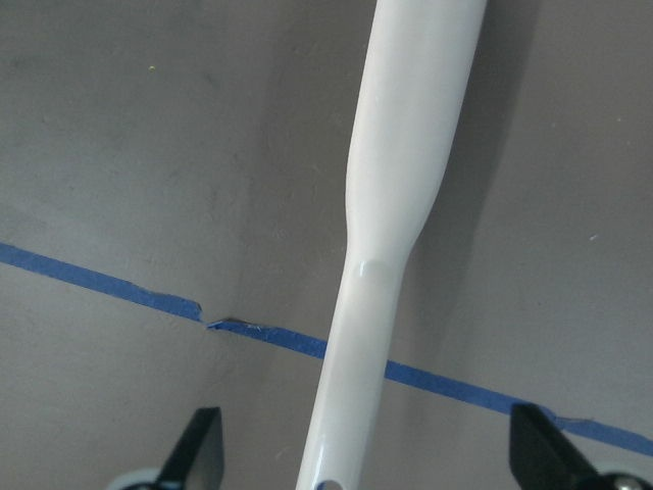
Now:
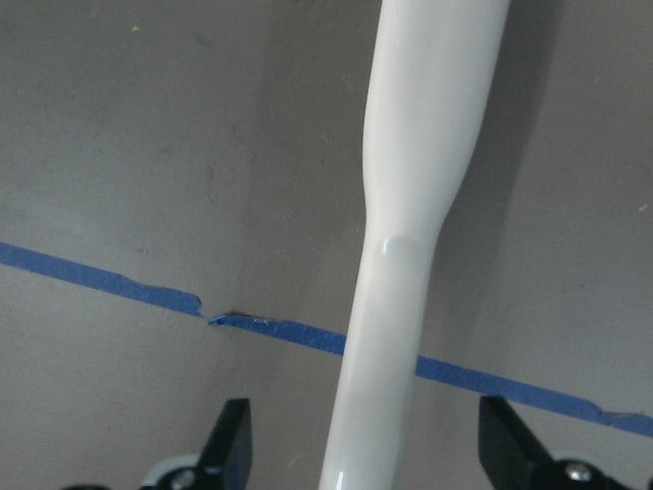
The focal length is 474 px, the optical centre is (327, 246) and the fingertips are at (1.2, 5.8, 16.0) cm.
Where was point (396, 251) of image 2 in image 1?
[370, 273]
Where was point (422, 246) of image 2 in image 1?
[393, 269]
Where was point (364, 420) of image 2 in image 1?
[340, 417]
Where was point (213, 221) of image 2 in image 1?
[215, 237]
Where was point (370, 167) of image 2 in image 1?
[352, 200]
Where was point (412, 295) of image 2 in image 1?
[384, 311]
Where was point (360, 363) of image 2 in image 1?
[337, 369]
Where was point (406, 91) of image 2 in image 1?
[383, 139]
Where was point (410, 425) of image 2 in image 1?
[385, 424]
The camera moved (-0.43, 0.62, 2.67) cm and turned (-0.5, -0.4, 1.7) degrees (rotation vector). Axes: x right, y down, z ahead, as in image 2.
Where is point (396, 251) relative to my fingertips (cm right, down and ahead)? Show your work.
Match in image 1: (370, 273)
Lens distortion: small
With the camera's turn undone = (370, 273) rotated by (0.5, 0.4, -1.7) degrees = (374, 268)
Shift in x = 374 - 396 = -22 px
Pixels from centre = 374 - 327 = 47 px
Depth = (focal length * move right - pixels from centre * move ahead) / shift = (474 * (-0.43) - 47 * 2.67) / (-22) = (-203.82 - 125.49) / (-22) = -329.31 / (-22) = 15.0 cm
Right of the camera = (x - centre x) * depth / focal length = (396 - 327) * 15.0 / 474 = 2.2 cm
Down from the camera = (y - centre y) * depth / focal length = (251 - 246) * 15.0 / 474 = 0.2 cm
From the fingertips = (right, down, depth) - fingertips = (2.2, 0.2, 15.0) - (1.2, 5.8, 16.0) = (1.0, -5.6, -1.0) cm
Between the fingers? no
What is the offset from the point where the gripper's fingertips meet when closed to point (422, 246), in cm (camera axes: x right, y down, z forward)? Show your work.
Match in image 1: (393, 269)
Lens distortion: small
With the camera's turn undone = (393, 269) rotated by (0.5, 0.4, -1.7) degrees = (397, 263)
Shift in x = 397 - 422 = -25 px
Pixels from centre = 397 - 327 = 70 px
Depth = (focal length * move right - pixels from centre * move ahead) / shift = (474 * (-0.43) - 70 * 2.67) / (-25) = (-203.82 - 186.9) / (-25) = -390.72 / (-25) = 15.6 cm
Right of the camera = (x - centre x) * depth / focal length = (422 - 327) * 15.6 / 474 = 3.1 cm
Down from the camera = (y - centre y) * depth / focal length = (246 - 246) * 15.6 / 474 = 0.0 cm
From the fingertips = (right, down, depth) - fingertips = (3.1, 0.0, 15.6) - (1.2, 5.8, 16.0) = (1.9, -5.8, -0.4) cm
Between the fingers? no
